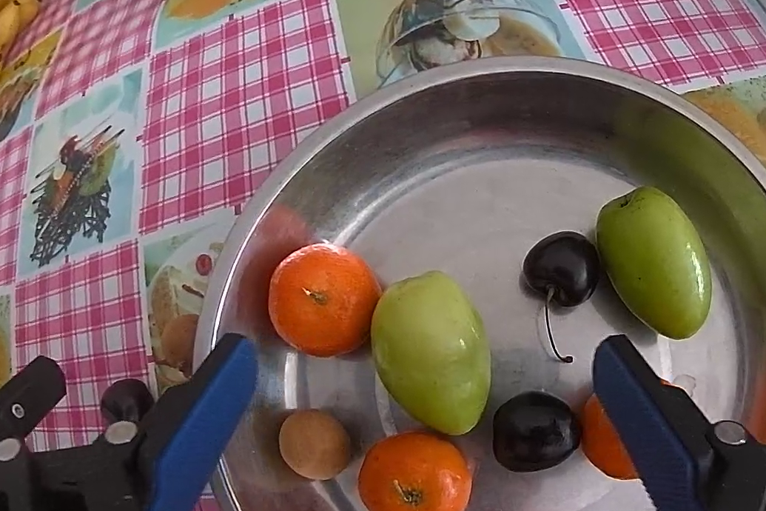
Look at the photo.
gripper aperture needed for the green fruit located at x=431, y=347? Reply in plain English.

The green fruit located at x=431, y=347 is approximately 1.4 in in width.

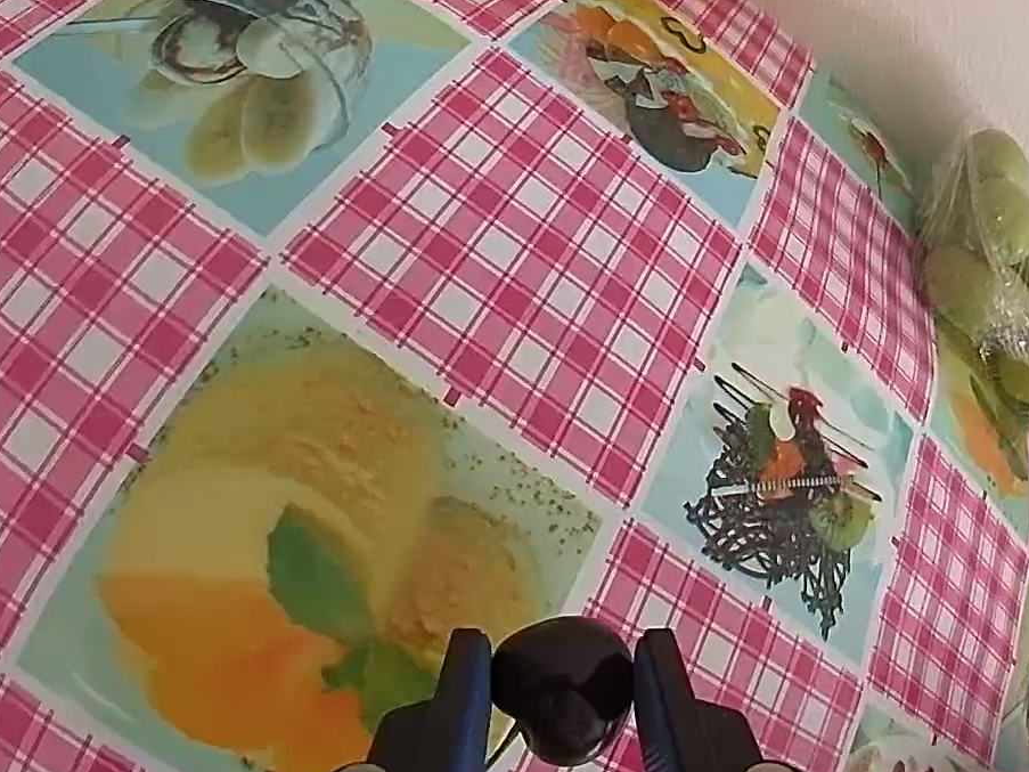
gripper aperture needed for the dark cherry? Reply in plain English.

The dark cherry is approximately 0.9 in in width.

